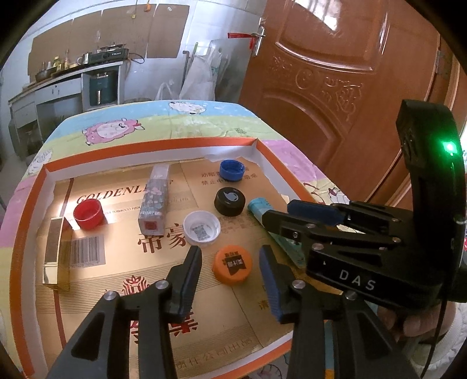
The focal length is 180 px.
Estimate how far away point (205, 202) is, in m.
0.178
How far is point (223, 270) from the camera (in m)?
0.123
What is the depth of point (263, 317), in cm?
11.5
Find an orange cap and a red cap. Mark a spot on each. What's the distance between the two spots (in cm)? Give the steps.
Orange cap: at (232, 263), depth ≈ 12.7 cm
Red cap: at (88, 213), depth ≈ 12.4 cm
Offset in the image plane ≈ 13.6 cm
Depth offset = 12.7 − 12.4 = 0.3 cm
Distance = √(offset in the image plane² + depth offset²) = √(13.6² + 0.3²) = 13.6 cm
